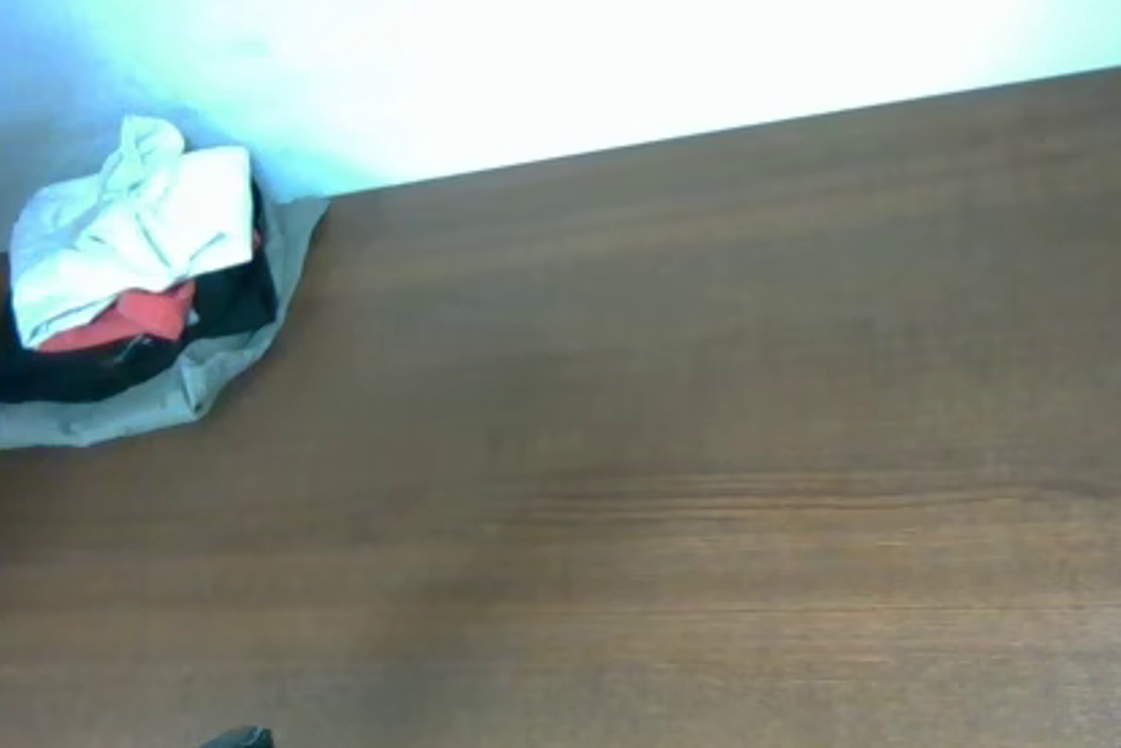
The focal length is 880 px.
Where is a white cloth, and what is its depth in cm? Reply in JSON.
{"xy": [142, 226], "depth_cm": 76.8}
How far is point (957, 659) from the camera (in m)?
0.514
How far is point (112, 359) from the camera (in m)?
0.789
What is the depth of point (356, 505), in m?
0.688
